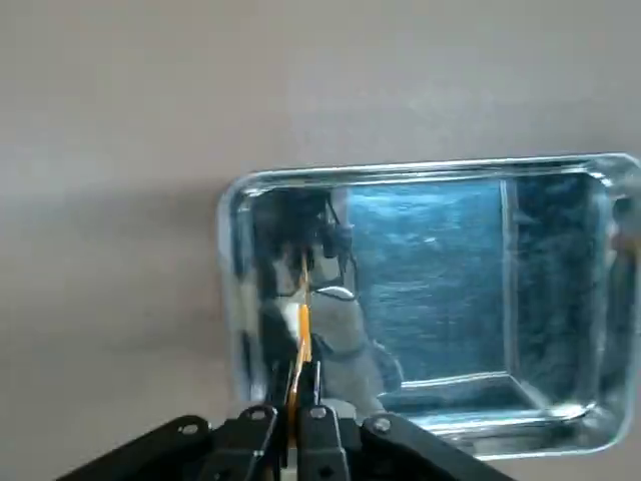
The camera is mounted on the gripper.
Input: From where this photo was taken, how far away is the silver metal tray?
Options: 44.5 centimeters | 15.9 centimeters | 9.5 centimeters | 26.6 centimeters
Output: 26.6 centimeters
